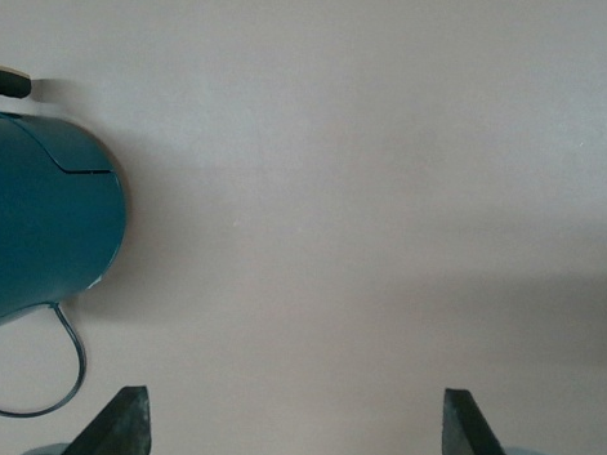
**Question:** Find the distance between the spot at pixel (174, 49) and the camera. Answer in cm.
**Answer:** 61.4 cm.

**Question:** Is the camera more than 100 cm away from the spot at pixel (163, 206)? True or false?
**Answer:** False.

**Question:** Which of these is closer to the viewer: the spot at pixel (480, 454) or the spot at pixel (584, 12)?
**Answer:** The spot at pixel (480, 454).

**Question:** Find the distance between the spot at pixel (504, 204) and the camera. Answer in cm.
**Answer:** 59.4 cm.

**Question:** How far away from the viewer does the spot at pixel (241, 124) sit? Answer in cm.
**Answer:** 61.5 cm.

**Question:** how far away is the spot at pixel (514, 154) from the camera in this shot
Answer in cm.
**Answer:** 58.7 cm.

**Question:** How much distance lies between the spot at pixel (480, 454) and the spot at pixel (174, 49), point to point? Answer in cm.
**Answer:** 60.1 cm.

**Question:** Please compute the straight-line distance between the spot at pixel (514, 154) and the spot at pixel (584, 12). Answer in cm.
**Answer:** 18.0 cm.

